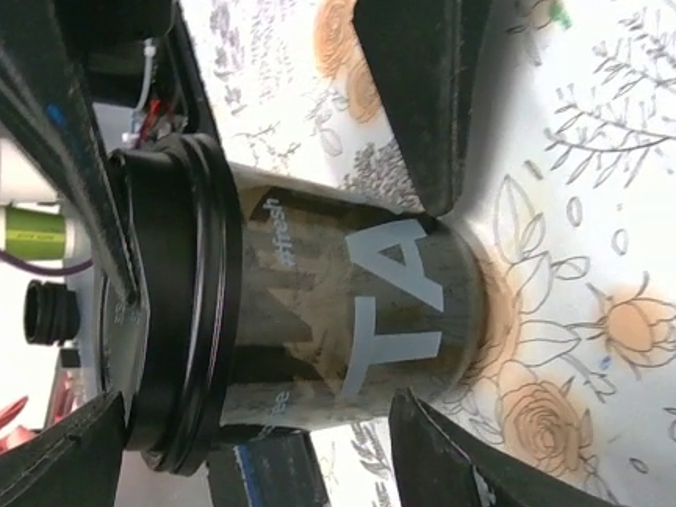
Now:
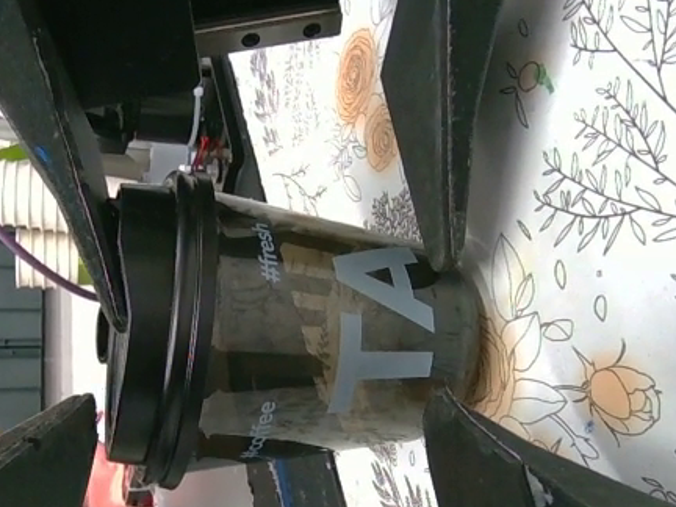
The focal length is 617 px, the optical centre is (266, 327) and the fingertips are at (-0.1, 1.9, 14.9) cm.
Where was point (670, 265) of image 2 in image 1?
out of view
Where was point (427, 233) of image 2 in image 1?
[423, 182]
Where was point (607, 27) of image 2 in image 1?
out of view
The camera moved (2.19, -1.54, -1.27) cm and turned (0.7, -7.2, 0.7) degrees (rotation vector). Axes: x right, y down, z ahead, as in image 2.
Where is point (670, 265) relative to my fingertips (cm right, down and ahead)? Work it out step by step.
In image 1: out of view, so can't triangulate
Estimated depth: about 13.1 cm
Right of the camera = (x - centre x) * depth / focal length = (670 - 266) * 13.1 / 617 = 8.6 cm
Down from the camera = (y - centre y) * depth / focal length = (265 - 327) * 13.1 / 617 = -1.3 cm
From the fingertips = (right, down, depth) - fingertips = (8.6, -1.3, 13.1) - (-0.1, 1.9, 14.9) = (8.7, -3.2, -1.8) cm
Would the fingertips close on that exact spot? no
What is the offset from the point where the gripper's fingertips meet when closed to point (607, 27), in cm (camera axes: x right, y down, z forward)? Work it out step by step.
In image 1: out of view, so can't triangulate
Estimated depth: about 14.6 cm
Right of the camera: about 8.2 cm
Down from the camera: about -7.2 cm
From the fingertips = (right, down, depth) - fingertips = (8.2, -7.2, 14.6) - (-0.1, 1.9, 14.9) = (8.3, -9.1, -0.3) cm
Would the fingertips close on that exact spot? no
